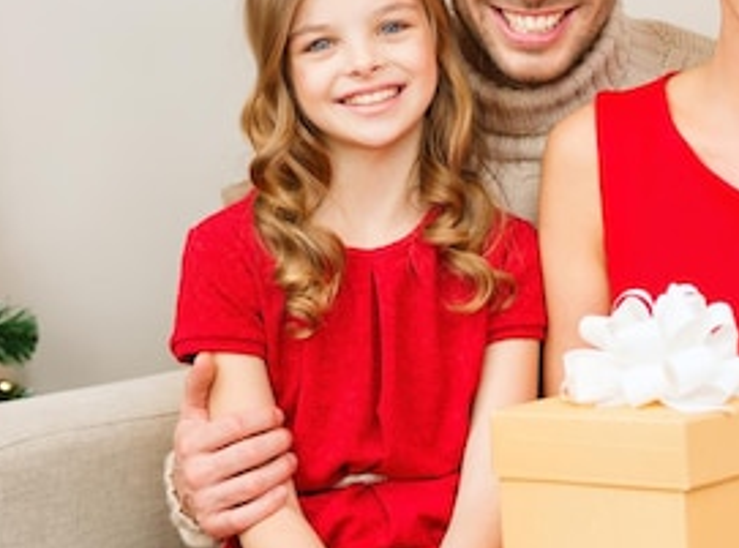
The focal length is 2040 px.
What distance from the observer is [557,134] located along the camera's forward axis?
6.63ft

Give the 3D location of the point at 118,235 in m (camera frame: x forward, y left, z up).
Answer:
(3.54, 0.43, 0.07)

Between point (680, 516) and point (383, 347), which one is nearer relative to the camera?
point (680, 516)

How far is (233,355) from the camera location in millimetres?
2092

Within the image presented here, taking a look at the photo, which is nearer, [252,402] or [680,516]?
[680,516]

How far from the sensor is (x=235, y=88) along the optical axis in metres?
3.42

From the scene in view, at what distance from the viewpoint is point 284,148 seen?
2.12 m

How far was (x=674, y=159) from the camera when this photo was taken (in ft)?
6.33

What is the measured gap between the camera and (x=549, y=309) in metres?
2.02

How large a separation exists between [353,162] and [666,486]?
0.74 metres

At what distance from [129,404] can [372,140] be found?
0.51 meters

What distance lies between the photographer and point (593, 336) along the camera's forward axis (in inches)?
63.8

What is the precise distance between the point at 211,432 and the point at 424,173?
354mm

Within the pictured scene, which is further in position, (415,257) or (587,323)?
(415,257)

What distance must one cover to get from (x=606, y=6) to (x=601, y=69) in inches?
2.8

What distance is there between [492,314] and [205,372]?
0.30m

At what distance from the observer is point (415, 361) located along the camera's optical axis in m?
2.09

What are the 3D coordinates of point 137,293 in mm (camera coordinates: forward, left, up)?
(3531, 399, -32)

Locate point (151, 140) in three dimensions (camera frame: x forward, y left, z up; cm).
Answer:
(350, 37, 23)

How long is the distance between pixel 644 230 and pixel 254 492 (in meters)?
0.46

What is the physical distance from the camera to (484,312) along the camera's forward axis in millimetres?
2074
